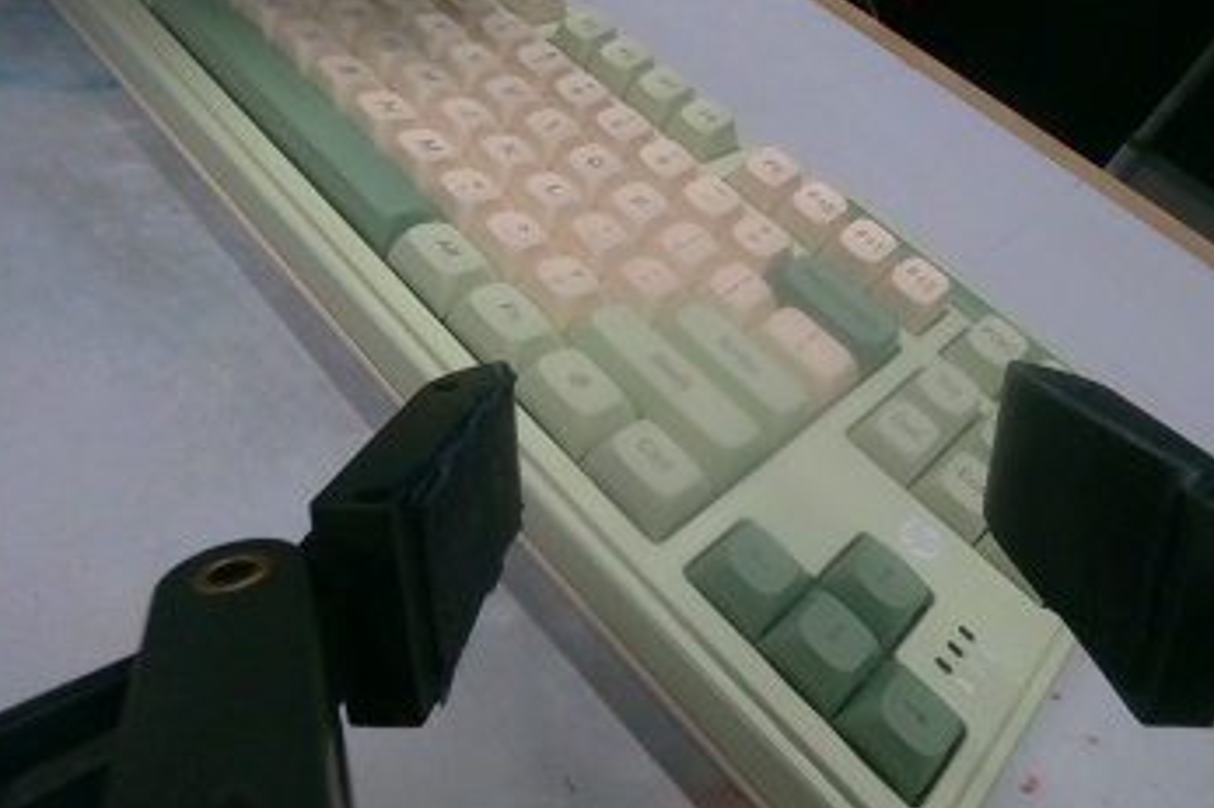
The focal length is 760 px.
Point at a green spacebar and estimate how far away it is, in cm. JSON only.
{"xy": [372, 197], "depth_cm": 17.9}
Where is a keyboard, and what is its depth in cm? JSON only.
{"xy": [523, 208], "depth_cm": 19.9}
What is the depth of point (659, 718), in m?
0.148
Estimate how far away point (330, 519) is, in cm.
6.6
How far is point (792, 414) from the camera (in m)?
0.174
